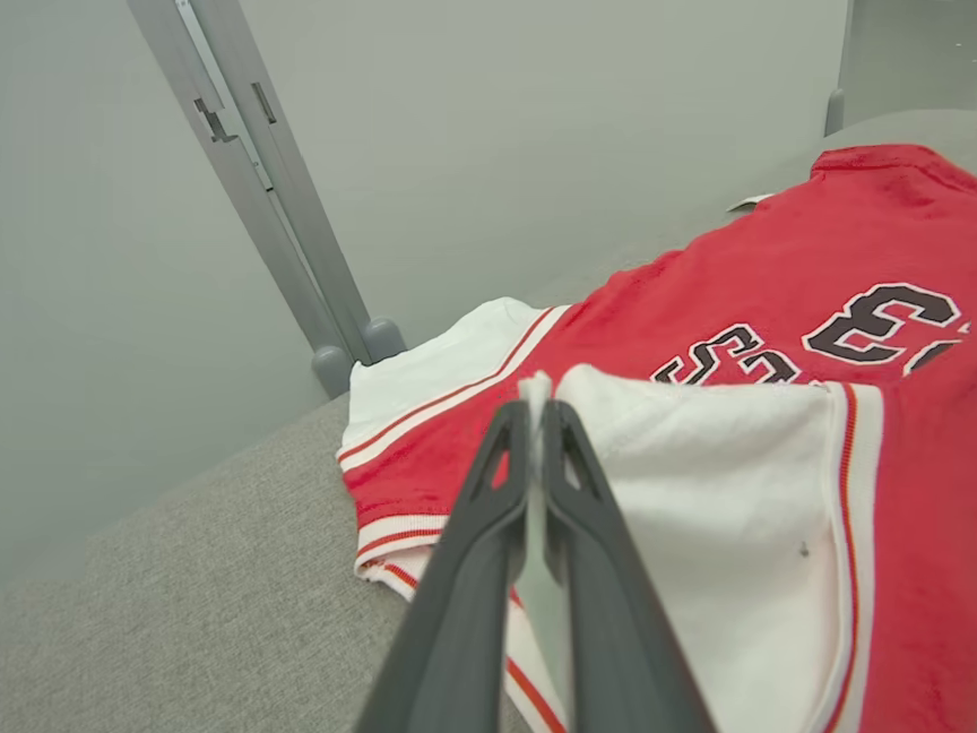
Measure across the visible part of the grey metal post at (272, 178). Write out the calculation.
Real size ≈ 7.8 cm
Edges: (229, 200), (303, 163)
Size in the image = √((303 − 229)² + (200 − 163)²) = 83 px
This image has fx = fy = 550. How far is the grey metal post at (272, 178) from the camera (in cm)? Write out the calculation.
Depth = focal length × real size / size in the image = 550 × 7.8 / 83 = 51.7 cm
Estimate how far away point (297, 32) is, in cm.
48.6
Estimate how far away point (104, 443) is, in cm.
53.9
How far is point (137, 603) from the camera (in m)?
0.24
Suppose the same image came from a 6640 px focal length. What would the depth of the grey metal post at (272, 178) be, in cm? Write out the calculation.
Depth = focal length × real size / size in the image = 6640 × 7.8 / 83 = 624.0 cm
